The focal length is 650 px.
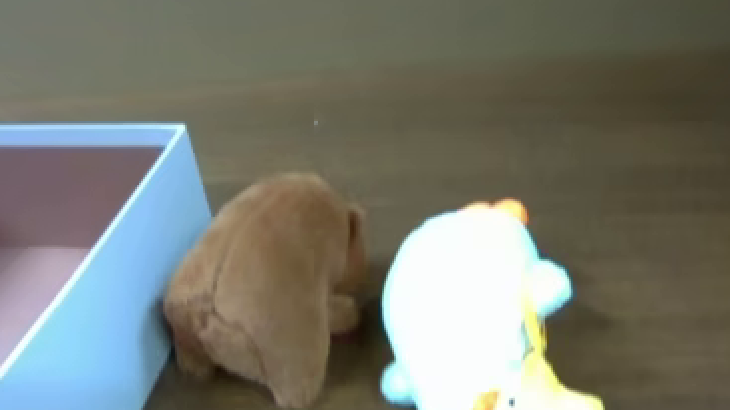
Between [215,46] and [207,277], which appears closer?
[207,277]

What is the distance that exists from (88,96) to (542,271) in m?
0.512

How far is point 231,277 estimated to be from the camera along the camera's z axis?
278 millimetres

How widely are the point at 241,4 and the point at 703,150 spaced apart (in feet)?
1.311

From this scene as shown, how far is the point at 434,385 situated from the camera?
0.865 feet

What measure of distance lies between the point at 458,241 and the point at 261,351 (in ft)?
0.329

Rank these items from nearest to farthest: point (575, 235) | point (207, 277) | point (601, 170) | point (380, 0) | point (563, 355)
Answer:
point (207, 277)
point (563, 355)
point (575, 235)
point (601, 170)
point (380, 0)

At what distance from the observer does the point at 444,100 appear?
1.817ft

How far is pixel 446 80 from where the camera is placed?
586 mm

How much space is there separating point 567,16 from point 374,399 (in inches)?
16.58

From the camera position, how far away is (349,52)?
60.8cm

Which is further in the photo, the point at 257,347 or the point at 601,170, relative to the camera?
the point at 601,170

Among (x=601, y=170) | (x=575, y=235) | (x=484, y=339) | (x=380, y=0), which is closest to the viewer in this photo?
(x=484, y=339)

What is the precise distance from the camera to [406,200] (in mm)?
440

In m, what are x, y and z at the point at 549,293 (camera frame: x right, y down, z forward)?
(0.078, 0.038, 0.271)

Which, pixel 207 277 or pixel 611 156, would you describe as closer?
pixel 207 277

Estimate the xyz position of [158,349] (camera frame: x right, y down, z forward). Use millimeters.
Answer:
(-107, 75, 332)

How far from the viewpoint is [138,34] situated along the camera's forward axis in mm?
602

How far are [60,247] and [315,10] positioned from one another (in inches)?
11.88

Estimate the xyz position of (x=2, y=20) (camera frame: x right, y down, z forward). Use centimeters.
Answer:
(-33.2, -16.9, 59.7)

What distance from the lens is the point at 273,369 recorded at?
291 mm

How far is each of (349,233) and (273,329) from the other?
0.226 ft

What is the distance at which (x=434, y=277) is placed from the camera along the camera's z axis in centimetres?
28.4
